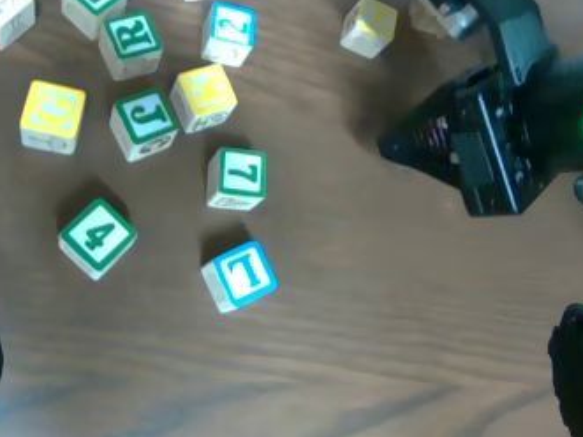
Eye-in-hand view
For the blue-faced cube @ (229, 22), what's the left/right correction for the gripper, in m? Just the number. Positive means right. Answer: -0.028
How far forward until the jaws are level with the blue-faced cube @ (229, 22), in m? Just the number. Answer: 0.307
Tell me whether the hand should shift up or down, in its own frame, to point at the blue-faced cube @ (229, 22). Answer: down
